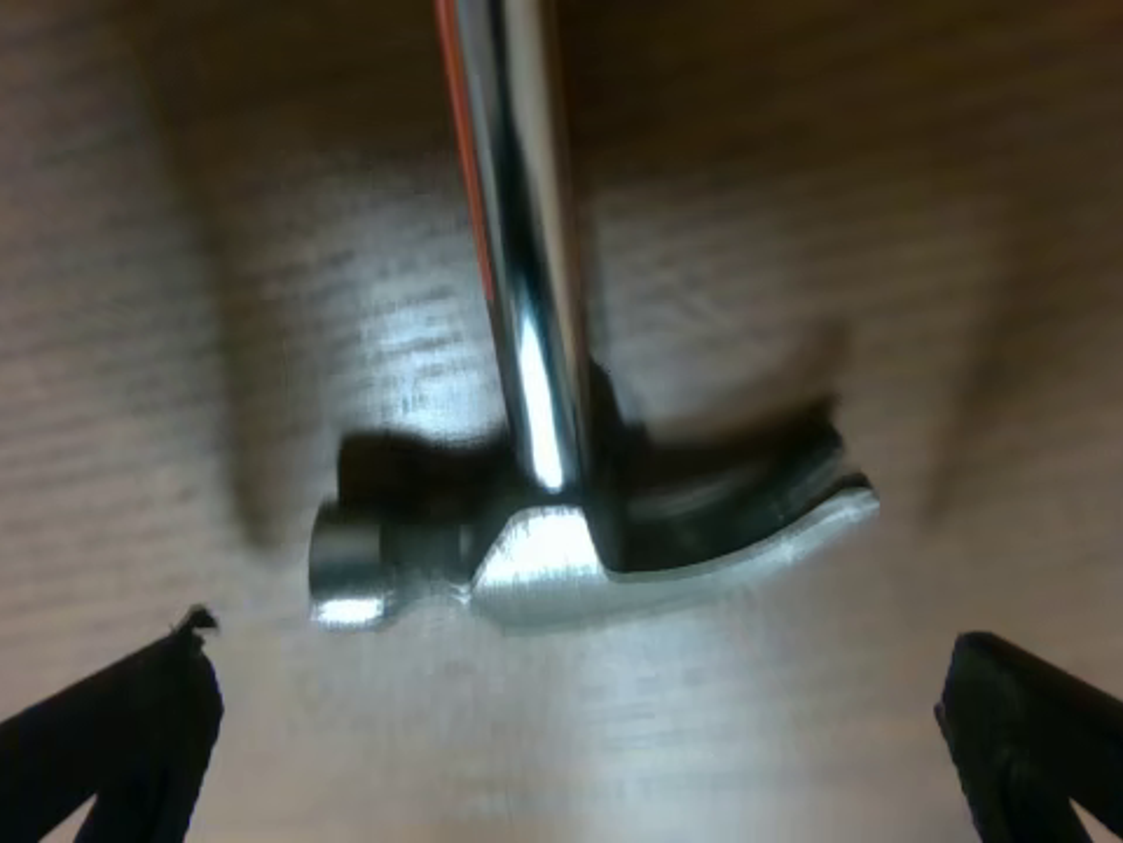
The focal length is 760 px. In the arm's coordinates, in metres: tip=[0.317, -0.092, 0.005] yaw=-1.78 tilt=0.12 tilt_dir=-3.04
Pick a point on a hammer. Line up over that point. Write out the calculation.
Hammer: at (567, 525)
Going straight down, the gripper lands at: (568, 591)
Offset right in the image ≈ 0.000 m
Offset up in the image ≈ 0.025 m
Image right, in the arm's axes = (cos(yaw), sin(yaw)) = (cos(-1.78), sin(-1.78)) = (-0.208, -0.978)
Image up, in the arm's axes = (-sin(yaw), cos(yaw)) = (0.978, -0.208)
Move = offset right × image right + offset up × image up = 0.000 × (-0.208, -0.978) + 0.025 × (0.978, -0.208) = (0.024, -0.005) m
Target = tip + move = (0.317, -0.092) + (0.024, -0.005) = (0.341, -0.097) m
Length of the move = √(0.024² + (-0.005)²) = 0.025 m
Lined up to begin with (within 0.02 m)? 0.025 ≥ 0.02, so no
